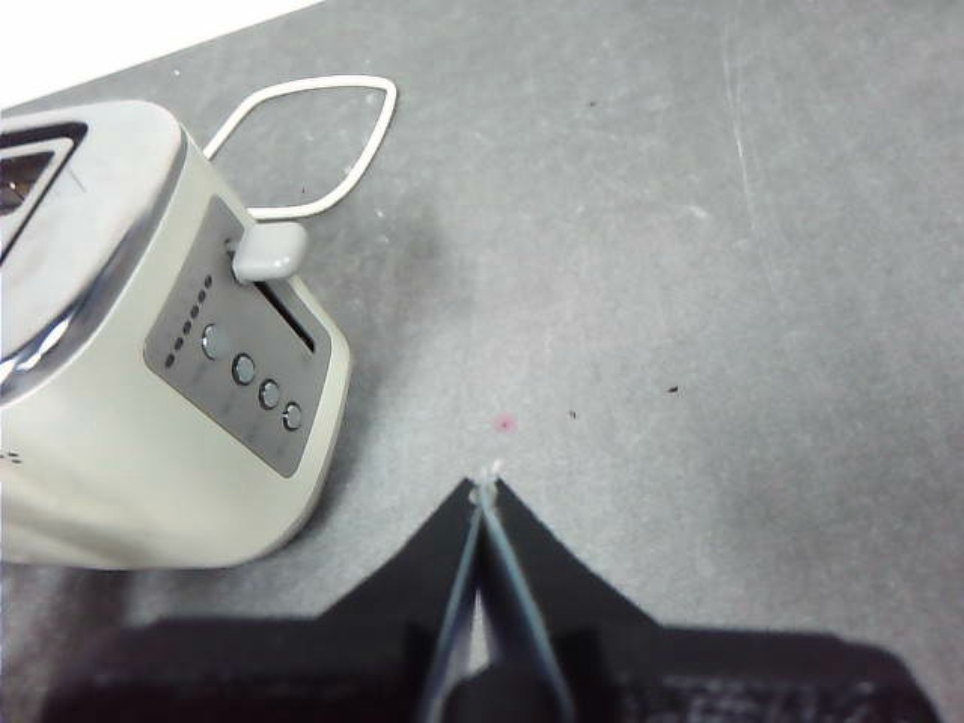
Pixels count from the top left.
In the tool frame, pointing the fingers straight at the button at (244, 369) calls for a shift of 10.5 cm left and 3.6 cm down.
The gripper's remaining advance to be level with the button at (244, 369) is 15.1 cm.
